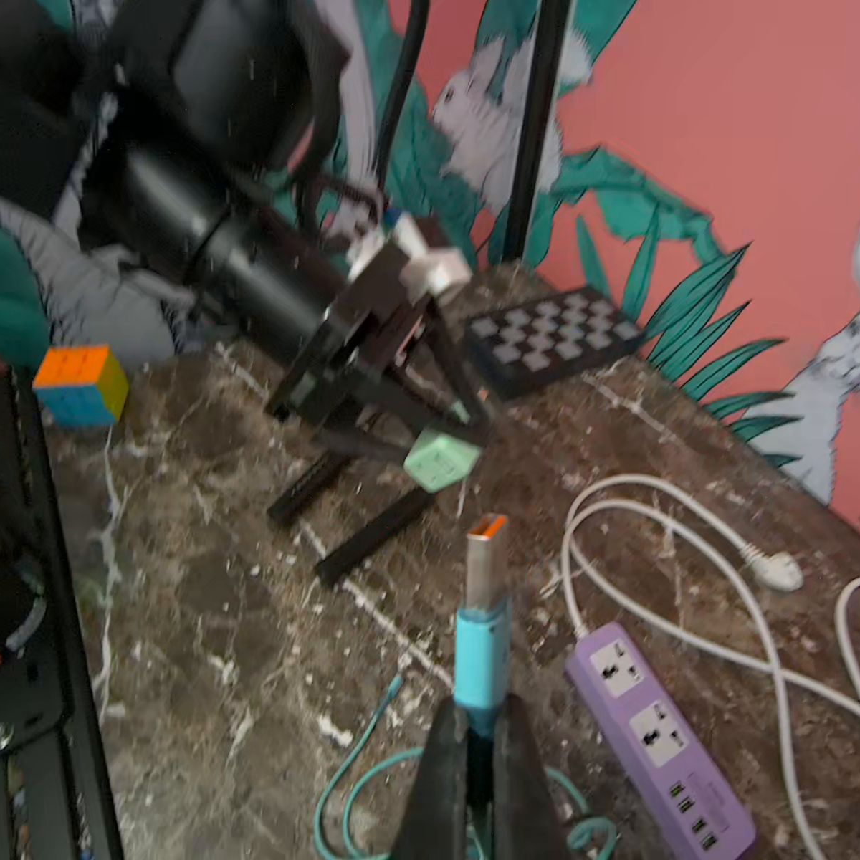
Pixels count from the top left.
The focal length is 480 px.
Operator: To pick up the adapter, how wide is it across (centimetres)? Roughly is fine.
Robot: 3 cm
Operator: Estimate how far from the lens the USB plug is. In centimetres, please. Roughly is fine.
Robot: 8 cm
Operator: How far is the colour cube from me, looking through this camera (centimetres)? Roughly is fine.
Robot: 48 cm
Operator: Let me know the depth of the adapter. In centimetres, please. Roughly is fine.
Robot: 26 cm
Operator: The USB plug at (484,588) is how far from the colour cube at (83,383) (centimetres)? Roughly is fine.
Robot: 56 cm
